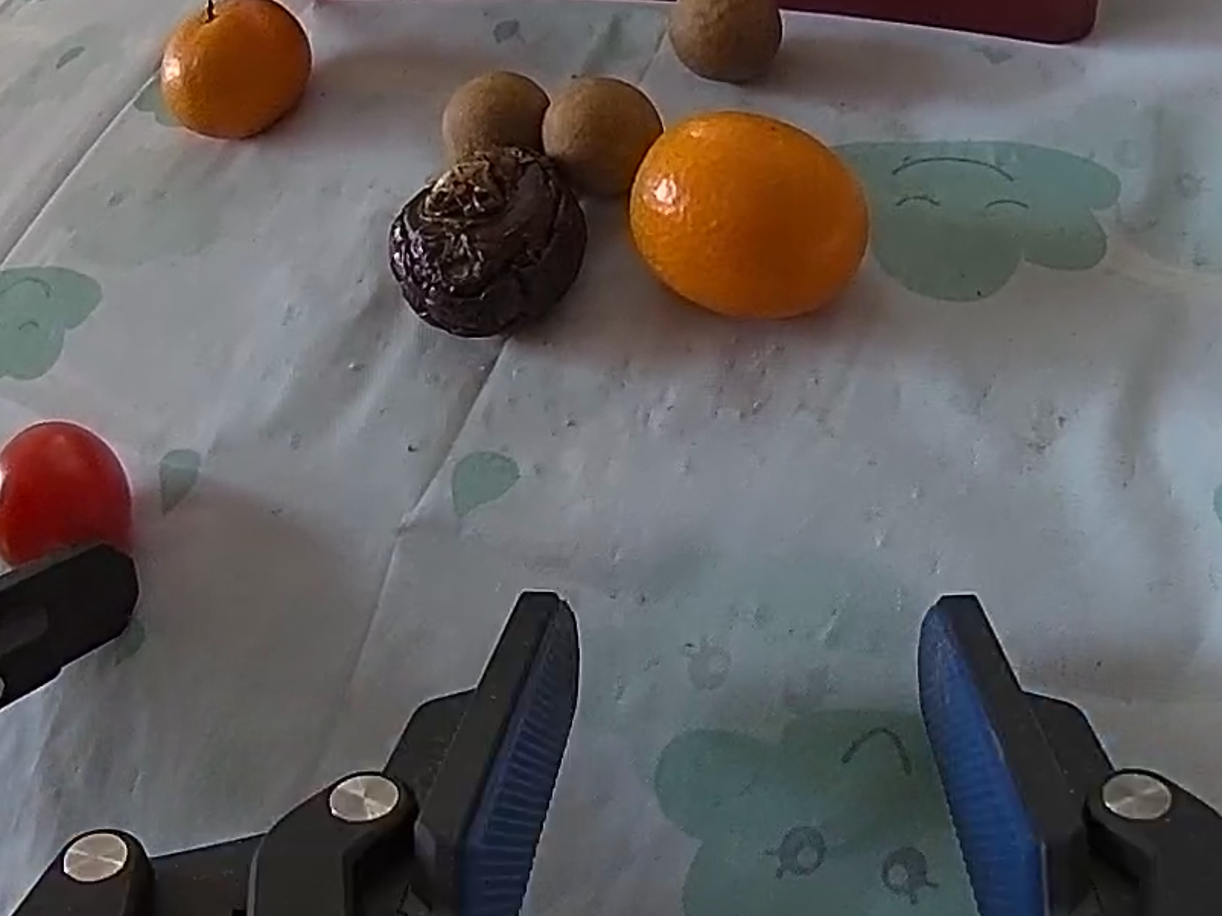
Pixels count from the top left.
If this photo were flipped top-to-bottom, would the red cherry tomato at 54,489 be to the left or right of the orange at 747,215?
Left
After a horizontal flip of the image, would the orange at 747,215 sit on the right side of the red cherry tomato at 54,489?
No
